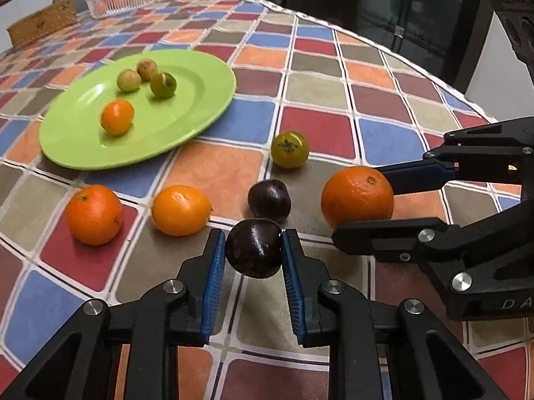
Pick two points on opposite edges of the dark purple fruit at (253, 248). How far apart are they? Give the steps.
True size ≈ 2.8 cm
Edges: (253, 218), (253, 277)
Apparent size = 277 - 218 = 59 px
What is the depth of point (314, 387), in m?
0.10
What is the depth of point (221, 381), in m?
0.10
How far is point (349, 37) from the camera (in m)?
0.43
